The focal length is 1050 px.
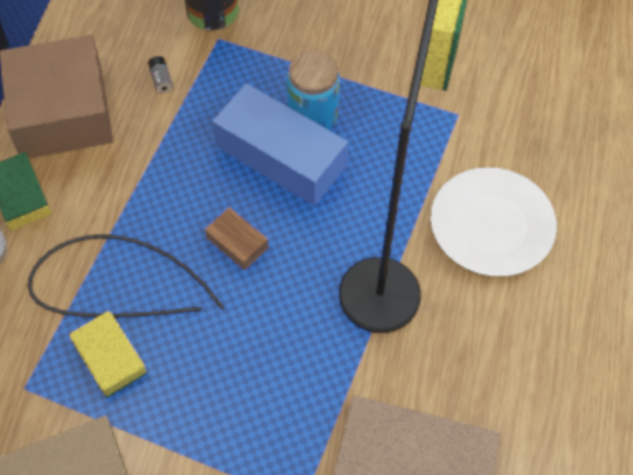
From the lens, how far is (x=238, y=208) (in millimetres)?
1407

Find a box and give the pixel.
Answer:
(55, 96)

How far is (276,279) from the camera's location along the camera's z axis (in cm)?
135.8

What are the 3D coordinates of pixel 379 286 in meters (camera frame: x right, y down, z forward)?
(0.078, 0.060, 1.310)

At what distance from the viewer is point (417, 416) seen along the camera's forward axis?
125.1 cm

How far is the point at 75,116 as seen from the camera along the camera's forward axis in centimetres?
138.5

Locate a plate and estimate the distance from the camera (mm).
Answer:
(493, 221), 1400 mm

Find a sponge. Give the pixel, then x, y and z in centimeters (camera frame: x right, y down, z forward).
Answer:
[17, 190], at (-40.2, -6.3, 138.2)

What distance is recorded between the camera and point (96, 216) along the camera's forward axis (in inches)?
55.10

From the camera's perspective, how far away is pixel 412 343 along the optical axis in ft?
4.330

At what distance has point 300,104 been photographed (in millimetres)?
1402

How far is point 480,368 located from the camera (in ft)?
4.285

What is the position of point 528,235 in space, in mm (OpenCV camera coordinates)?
(277, -4, 1390)

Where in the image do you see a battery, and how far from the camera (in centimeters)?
[160,75], 148.1 centimeters
